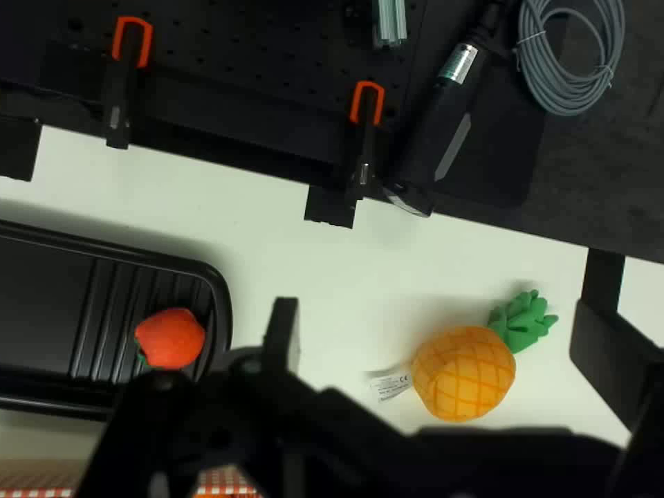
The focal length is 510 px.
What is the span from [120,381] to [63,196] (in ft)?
0.571

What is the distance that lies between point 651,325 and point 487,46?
1.230ft

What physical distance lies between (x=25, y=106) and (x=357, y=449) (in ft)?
1.601

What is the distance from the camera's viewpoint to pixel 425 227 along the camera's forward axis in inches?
20.77

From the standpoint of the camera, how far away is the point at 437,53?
51.3 centimetres

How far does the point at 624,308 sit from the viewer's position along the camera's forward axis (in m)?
0.584

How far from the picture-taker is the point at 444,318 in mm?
536

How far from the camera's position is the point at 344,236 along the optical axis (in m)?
0.509

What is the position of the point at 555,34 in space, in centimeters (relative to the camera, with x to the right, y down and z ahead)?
(24.1, -23.1, 54.6)

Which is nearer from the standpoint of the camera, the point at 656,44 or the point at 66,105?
the point at 66,105

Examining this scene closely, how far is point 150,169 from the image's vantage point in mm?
467

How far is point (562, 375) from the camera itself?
57.0 centimetres

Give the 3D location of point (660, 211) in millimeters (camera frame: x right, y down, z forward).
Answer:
(1056, -121, 1627)

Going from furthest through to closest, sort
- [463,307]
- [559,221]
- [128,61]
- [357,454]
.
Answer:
1. [559,221]
2. [463,307]
3. [128,61]
4. [357,454]

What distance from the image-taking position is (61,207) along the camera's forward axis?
0.452m

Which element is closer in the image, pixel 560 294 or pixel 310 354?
pixel 310 354

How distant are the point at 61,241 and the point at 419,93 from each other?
360 mm

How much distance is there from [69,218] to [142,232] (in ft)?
0.206

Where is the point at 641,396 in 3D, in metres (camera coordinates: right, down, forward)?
(0.074, 0.035, 0.121)

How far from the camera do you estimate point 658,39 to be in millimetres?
1590

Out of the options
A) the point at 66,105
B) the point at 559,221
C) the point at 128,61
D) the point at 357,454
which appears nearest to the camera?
the point at 357,454

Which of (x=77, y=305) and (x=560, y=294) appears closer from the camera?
(x=77, y=305)

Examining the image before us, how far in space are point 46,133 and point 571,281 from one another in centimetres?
55.0
